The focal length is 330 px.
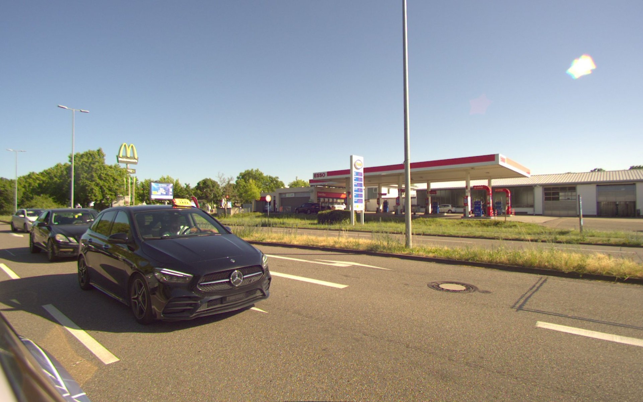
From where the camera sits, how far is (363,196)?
3224 centimetres

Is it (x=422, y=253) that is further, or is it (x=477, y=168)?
(x=477, y=168)

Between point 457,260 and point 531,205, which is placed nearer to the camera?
point 457,260

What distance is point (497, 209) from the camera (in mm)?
41663

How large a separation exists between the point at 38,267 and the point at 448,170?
35.1 m

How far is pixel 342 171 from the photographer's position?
140 ft

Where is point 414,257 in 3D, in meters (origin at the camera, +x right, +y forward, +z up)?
(2.63, 8.94, -1.50)

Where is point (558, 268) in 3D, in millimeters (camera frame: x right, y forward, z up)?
(5076, 7022, -1410)

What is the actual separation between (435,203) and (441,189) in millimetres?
11703

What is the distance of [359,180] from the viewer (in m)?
31.9

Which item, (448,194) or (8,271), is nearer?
(8,271)

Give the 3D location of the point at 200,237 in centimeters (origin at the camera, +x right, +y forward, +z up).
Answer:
(-182, 523, -56)

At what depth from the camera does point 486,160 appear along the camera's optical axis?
103 feet

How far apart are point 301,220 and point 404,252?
3288 centimetres

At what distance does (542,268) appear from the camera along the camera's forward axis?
7128 mm

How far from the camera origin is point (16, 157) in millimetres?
51116

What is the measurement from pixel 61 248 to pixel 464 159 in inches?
1272

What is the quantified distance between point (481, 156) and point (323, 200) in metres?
29.6

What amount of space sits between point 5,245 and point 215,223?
14.2m

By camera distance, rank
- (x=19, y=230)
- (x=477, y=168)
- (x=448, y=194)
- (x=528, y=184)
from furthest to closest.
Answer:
1. (x=448, y=194)
2. (x=528, y=184)
3. (x=477, y=168)
4. (x=19, y=230)

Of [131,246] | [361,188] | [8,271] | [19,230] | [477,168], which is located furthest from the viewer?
[477,168]

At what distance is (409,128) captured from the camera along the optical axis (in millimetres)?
9853

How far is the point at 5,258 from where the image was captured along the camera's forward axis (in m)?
10.3
